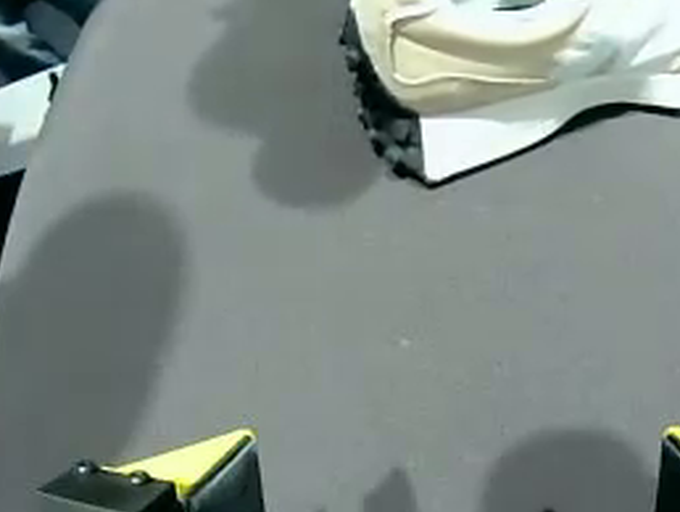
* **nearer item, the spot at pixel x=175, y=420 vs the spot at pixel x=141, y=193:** the spot at pixel x=175, y=420
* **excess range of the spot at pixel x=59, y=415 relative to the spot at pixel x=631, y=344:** 4.5 centimeters
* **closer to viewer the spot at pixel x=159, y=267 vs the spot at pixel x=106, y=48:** the spot at pixel x=159, y=267
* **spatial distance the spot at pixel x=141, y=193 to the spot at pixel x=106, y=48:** 17.6 centimeters
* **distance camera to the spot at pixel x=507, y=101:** 26.1 centimeters
